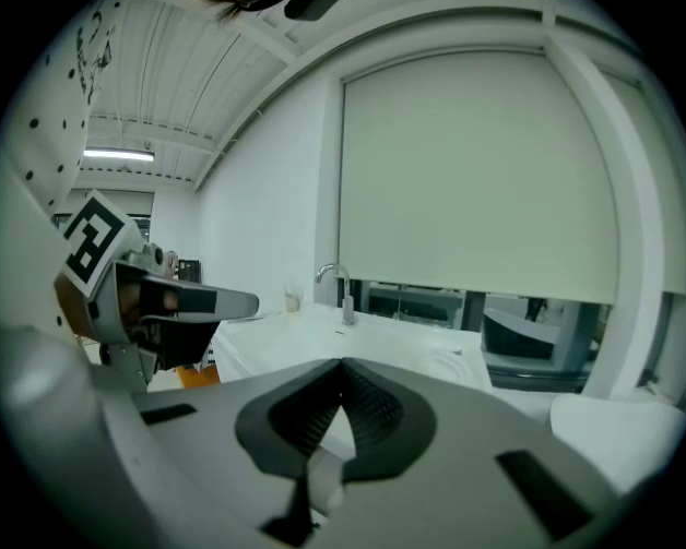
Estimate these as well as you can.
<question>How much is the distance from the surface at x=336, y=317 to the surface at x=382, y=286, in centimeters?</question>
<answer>82 cm</answer>
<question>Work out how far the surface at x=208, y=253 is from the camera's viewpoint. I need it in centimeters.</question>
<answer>208 cm</answer>
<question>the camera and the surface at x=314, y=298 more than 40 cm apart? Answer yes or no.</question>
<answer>Yes</answer>
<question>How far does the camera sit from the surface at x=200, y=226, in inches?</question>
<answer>96 in</answer>
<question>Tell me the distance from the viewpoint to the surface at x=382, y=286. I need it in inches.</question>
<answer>58 in</answer>
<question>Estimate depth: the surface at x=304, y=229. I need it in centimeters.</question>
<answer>91 cm</answer>
